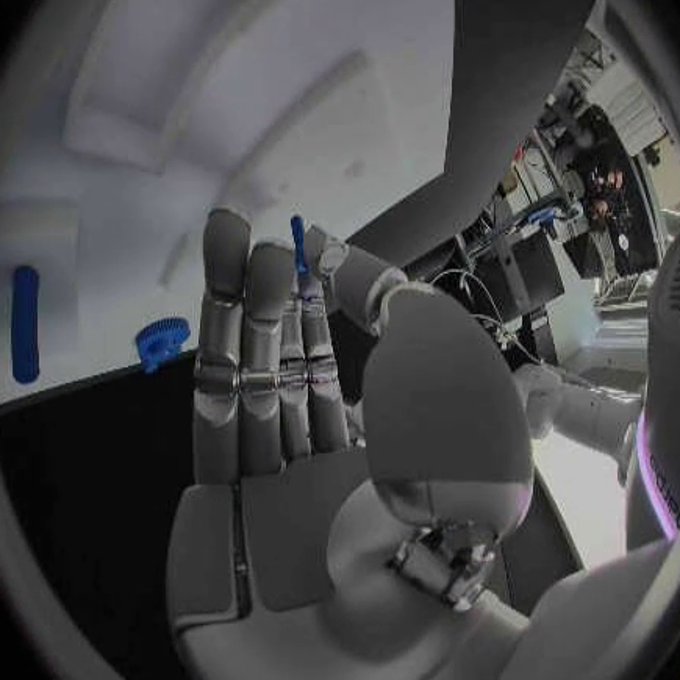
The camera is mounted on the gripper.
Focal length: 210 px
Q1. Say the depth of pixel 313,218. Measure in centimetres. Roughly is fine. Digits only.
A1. 16

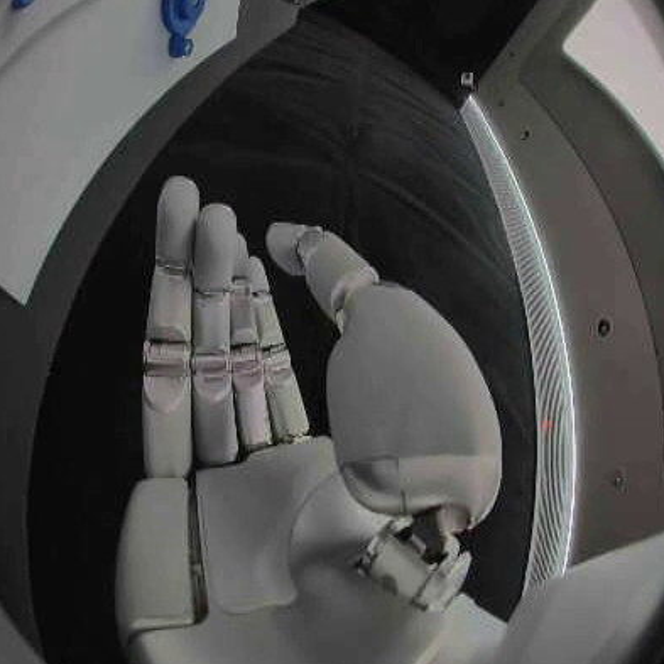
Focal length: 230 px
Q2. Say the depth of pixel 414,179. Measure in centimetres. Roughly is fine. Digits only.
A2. 111

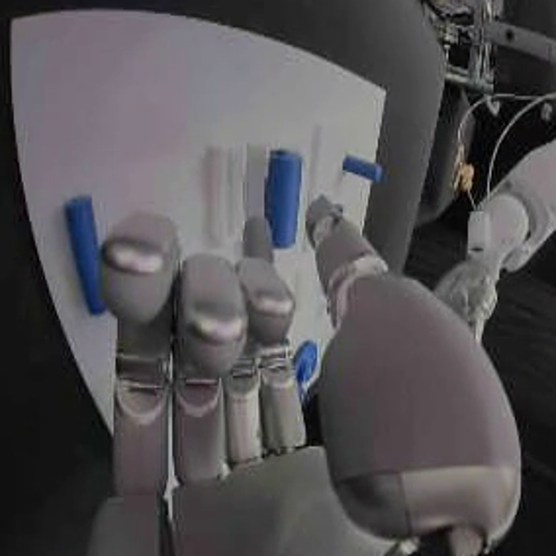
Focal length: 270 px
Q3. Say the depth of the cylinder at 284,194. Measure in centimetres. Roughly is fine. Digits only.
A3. 19

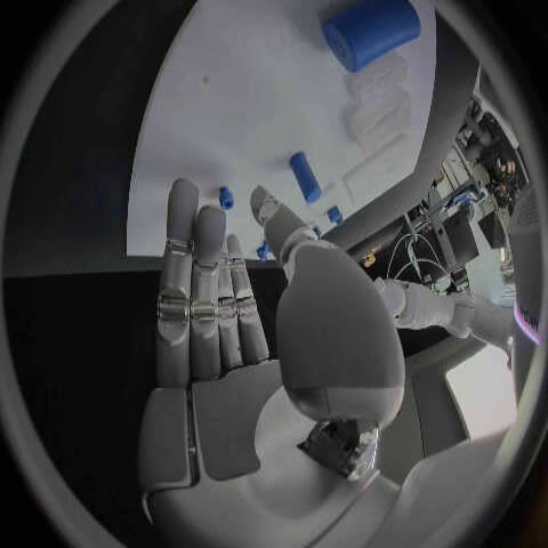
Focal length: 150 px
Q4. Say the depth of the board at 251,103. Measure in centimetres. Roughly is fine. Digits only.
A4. 8

